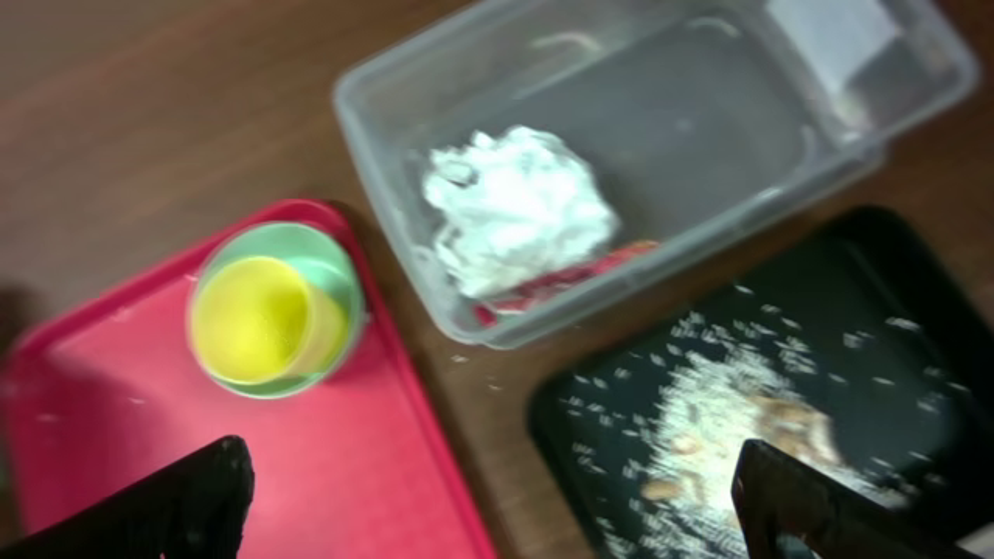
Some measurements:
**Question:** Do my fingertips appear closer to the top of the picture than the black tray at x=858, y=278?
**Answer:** No.

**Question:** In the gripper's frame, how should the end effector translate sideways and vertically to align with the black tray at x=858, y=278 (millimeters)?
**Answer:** Move 248 millimeters right and 71 millimeters down.

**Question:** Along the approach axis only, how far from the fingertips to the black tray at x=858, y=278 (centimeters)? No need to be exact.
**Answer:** 24 centimeters from the fingertips.

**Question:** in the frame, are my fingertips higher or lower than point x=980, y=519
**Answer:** In the frame, the fingertips appear higher than point x=980, y=519.

